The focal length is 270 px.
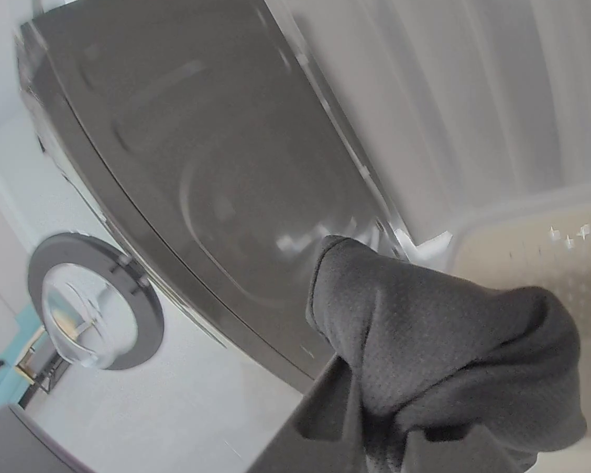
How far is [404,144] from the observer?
614mm

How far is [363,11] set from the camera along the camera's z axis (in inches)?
18.28

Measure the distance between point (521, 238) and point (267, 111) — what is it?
0.403 m

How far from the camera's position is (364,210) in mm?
532

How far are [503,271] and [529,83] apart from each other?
38.4 centimetres

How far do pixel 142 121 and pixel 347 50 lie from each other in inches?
18.26

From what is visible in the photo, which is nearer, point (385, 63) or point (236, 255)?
point (236, 255)

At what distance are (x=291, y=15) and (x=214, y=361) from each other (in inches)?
44.89

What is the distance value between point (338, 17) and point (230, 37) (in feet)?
0.963

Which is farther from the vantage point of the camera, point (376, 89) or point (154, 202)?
point (376, 89)

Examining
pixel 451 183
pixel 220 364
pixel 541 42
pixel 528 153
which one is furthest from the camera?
pixel 220 364

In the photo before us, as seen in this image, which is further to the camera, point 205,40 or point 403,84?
point 403,84

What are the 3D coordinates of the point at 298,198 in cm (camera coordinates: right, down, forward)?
(0.4, -6.0, 43.3)

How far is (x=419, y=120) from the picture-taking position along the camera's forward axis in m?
0.577

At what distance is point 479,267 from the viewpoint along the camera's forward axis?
30.3cm

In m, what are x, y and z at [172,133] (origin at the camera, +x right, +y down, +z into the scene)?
(-0.155, -0.118, 0.318)

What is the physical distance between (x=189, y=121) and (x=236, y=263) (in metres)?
0.189

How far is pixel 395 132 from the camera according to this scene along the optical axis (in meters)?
0.602

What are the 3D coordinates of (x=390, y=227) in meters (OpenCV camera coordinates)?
(0.209, -0.017, 0.585)

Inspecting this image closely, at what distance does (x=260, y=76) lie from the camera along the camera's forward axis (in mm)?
389

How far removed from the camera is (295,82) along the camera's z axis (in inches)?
17.00

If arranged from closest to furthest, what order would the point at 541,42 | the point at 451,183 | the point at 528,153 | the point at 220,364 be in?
the point at 541,42 < the point at 528,153 < the point at 451,183 < the point at 220,364

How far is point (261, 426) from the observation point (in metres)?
0.687
